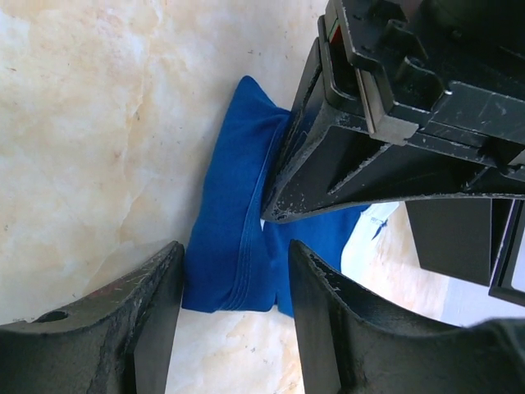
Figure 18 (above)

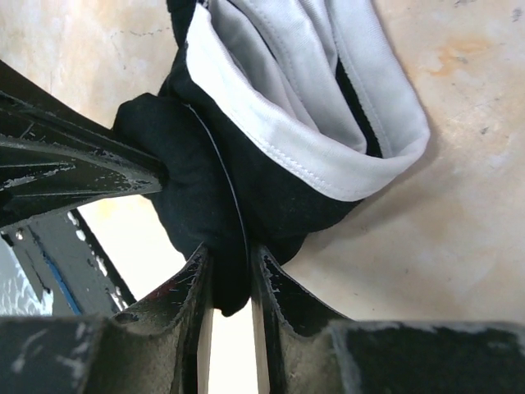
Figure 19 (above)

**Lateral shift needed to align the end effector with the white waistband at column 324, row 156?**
For the white waistband at column 324, row 156: 2.5 centimetres to the right.

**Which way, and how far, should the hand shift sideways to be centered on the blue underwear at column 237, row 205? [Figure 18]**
Around 0.1 centimetres to the right.

